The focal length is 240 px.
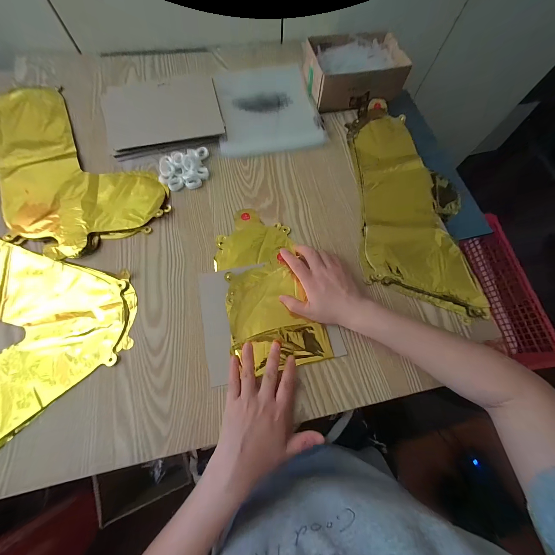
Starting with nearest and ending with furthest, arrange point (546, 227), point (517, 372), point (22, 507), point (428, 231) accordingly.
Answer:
1. point (517, 372)
2. point (428, 231)
3. point (22, 507)
4. point (546, 227)

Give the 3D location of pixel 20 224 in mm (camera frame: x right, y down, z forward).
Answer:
(-417, -87, 387)

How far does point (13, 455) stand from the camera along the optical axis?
0.947 ft

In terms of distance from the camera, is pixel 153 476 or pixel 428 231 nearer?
pixel 428 231

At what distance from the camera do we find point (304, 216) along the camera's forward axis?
424mm

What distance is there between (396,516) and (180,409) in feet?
0.835

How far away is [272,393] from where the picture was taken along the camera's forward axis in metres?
0.304

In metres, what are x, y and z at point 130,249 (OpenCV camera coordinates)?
(-0.237, -0.044, 0.386)

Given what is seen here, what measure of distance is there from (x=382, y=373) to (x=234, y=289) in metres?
0.243

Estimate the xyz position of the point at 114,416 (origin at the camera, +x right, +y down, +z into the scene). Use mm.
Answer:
(-209, 178, 307)

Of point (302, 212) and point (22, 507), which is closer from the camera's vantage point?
point (302, 212)

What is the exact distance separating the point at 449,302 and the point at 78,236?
0.597 metres

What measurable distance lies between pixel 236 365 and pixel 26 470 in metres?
0.269

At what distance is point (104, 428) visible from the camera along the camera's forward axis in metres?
0.302

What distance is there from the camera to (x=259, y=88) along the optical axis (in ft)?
1.714

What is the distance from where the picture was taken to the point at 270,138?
1.578ft

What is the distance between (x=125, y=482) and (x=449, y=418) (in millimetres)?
921

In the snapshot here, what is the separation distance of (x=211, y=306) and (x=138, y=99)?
0.492 metres

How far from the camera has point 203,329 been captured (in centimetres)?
35.0

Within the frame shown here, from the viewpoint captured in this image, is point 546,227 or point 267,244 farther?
point 546,227

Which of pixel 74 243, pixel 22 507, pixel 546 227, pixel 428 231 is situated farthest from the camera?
pixel 546 227

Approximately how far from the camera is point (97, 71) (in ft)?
1.740

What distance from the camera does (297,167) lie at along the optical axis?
459mm
